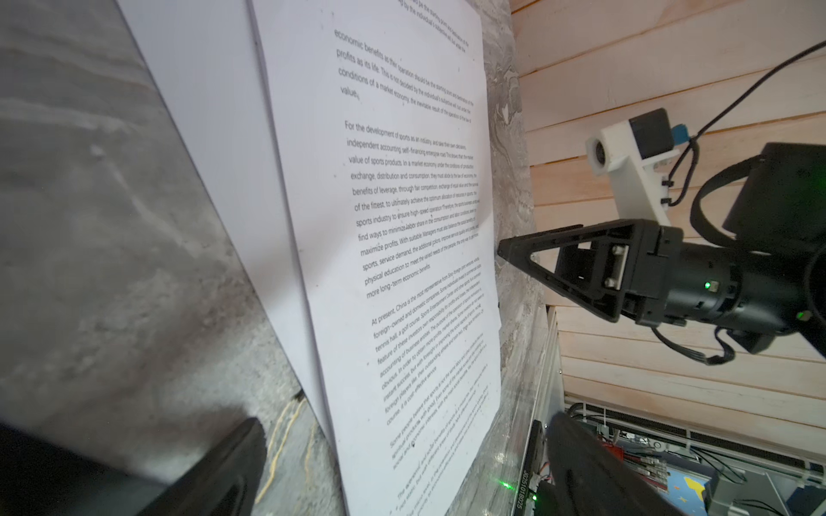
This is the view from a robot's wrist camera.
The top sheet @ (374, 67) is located 15 cm from the end effector's fingertips.
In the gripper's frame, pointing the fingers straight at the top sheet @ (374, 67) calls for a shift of 1 cm to the left and 11 cm up.
